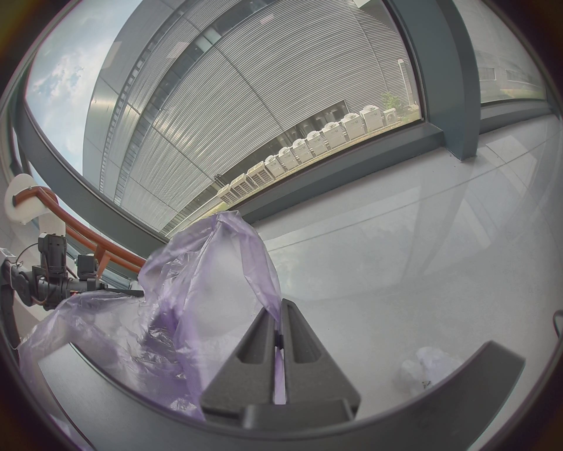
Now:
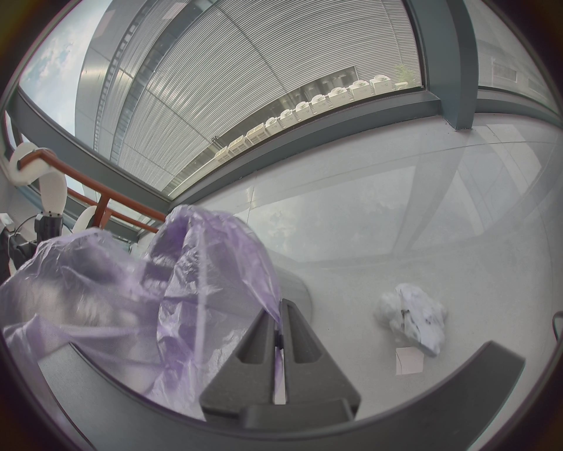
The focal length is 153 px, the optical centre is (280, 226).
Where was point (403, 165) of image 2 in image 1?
[413, 212]
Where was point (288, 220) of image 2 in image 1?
[293, 273]
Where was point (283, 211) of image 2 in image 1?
[288, 263]
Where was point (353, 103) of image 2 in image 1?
[353, 145]
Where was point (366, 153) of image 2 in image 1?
[373, 200]
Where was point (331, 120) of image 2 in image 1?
[336, 164]
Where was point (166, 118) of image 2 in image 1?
[170, 155]
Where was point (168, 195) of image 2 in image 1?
[170, 229]
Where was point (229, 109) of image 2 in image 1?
[232, 152]
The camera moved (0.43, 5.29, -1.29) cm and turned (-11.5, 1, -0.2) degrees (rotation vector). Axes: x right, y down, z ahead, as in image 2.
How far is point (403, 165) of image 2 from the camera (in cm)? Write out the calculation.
In image 1: (413, 212)
Lens distortion: too large to triangulate
Estimated depth: about 25.9 cm
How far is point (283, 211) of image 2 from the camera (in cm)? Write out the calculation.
In image 1: (288, 263)
Lens distortion: small
Without the rotation = (288, 263) rotated by (11.5, -1, 0.2) degrees = (285, 232)
Parallax in y = 232 - 211 = 21 px
Pixels from centre = 232 - 226 = 6 px
Depth = (focal length * move down - pixels from centre * move ahead) / parallax = (153 * 5.29 - 6 * (-1.29)) / 21 = (809.37 - (-7.74)) / 21 = 817.11 / 21 = 38.9 cm
